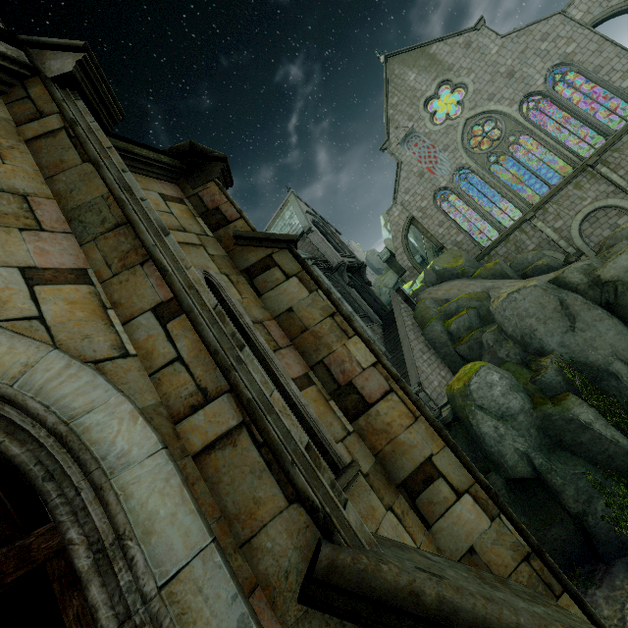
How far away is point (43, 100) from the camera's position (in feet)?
11.4

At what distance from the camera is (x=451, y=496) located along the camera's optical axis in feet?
12.4

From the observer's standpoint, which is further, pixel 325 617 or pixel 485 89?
pixel 485 89

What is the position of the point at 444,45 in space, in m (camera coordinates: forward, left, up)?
(27.42, -11.35, 23.44)

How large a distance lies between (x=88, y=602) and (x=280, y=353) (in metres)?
2.90

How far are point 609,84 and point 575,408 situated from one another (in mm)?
25150

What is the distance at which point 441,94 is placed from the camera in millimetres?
32062

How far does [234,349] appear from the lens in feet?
8.39

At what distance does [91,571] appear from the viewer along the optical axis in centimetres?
146

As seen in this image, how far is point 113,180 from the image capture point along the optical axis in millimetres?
3020

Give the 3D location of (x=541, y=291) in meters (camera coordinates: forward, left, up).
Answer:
(13.17, -9.53, 0.93)

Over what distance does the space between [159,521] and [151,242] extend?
2.11 m

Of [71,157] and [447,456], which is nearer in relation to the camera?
[71,157]

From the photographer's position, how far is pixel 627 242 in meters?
13.5

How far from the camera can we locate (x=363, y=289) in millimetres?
27891

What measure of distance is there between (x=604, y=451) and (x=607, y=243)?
10102 mm

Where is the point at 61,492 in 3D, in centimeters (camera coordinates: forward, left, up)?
(158, 127, -90)

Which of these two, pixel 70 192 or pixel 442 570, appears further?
pixel 70 192

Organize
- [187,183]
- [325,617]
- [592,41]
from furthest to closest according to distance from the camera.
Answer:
[592,41] > [187,183] > [325,617]

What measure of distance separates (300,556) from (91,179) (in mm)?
3664

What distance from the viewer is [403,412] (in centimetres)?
414

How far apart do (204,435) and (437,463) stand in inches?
120

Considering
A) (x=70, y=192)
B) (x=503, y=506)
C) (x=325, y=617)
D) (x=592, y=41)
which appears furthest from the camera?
(x=592, y=41)
